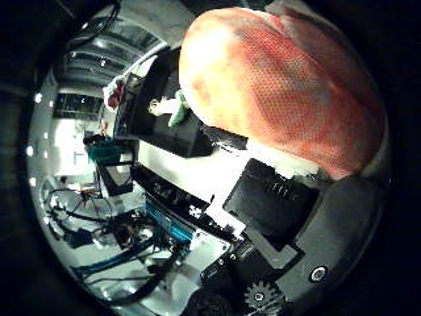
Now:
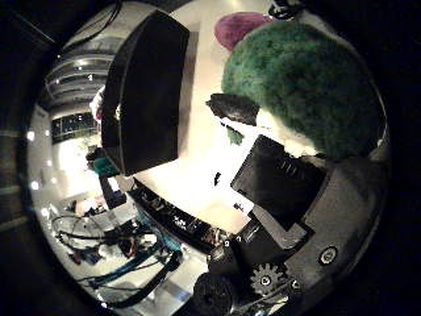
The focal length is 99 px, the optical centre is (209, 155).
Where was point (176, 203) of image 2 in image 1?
[197, 192]
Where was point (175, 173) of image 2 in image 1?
[205, 166]
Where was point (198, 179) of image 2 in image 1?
[225, 171]
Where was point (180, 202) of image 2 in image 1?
[202, 190]
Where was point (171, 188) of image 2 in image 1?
[196, 179]
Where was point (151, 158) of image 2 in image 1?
[202, 149]
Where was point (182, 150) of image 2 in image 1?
[216, 149]
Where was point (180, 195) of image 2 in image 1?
[204, 184]
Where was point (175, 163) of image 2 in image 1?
[207, 158]
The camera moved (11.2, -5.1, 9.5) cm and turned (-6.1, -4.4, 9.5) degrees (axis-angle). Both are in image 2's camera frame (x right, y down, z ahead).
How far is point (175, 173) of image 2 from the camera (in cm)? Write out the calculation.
Match in image 1: (205, 166)
Lens distortion: small
Without the rotation = (205, 166) rotated by (6.1, 4.4, -9.5) degrees = (214, 155)
Parallax in x = 214 − 175 = 39 px
Pixels from centre = 214 − 209 = 5 px
Depth = (focal length × move right − pixels from centre × move ahead) ÷ parallax = (99 × 11.2 − 5 × 9.5) ÷ 39 = (1108.8 − 47.5) ÷ 39 = 1061.3 ÷ 39 = 27.2 cm
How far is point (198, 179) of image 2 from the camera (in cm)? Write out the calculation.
Match in image 1: (225, 171)
Lens distortion: small
Without the rotation = (225, 171) rotated by (6.1, 4.4, -9.5) degrees = (234, 157)
Parallax in x = 234 − 198 = 36 px
Pixels from centre = 234 − 209 = 25 px
Depth = (focal length × move right − pixels from centre × move ahead) ÷ parallax = (99 × 11.2 − 25 × 9.5) ÷ 36 = (1108.8 − 237.5) ÷ 36 = 871.3 ÷ 36 = 24.2 cm
